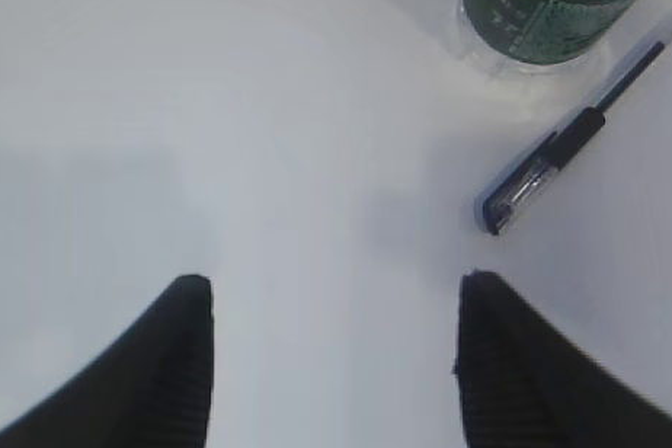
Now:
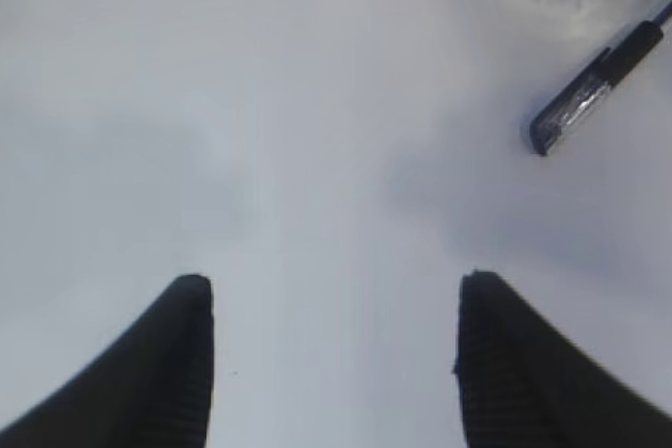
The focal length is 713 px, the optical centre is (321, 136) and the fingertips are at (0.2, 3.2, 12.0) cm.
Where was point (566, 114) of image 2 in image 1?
[516, 194]
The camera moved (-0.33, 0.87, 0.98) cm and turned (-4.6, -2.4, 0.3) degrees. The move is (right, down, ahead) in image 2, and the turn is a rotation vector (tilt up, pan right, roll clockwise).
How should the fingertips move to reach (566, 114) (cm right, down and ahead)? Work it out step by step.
Same point in image 1: (516, 194)
Lens distortion: small
With the camera's turn undone = (516, 194) rotated by (4.6, 2.4, -0.3) degrees = (548, 136)
Shift in y = 136 - 114 = 22 px
Pixels from centre = 136 - 136 = 0 px
Depth = (focal length * move down - pixels from centre * move ahead) / shift = (713 * 0.87 - 0 * 0.98) / 22 = (620.31 - 0) / 22 = 620.31 / 22 = 28.2 cm
Right of the camera = (x - centre x) * depth / focal length = (566 - 321) * 28.2 / 713 = 9.7 cm
Down from the camera = (y - centre y) * depth / focal length = (114 - 136) * 28.2 / 713 = -0.9 cm
Offset = (right, down, depth) - fingertips = (9.7, -0.9, 28.2) - (0.2, 3.2, 12.0) = (9.5, -4.1, 16.2) cm
Would the fingertips close on that exact spot? no
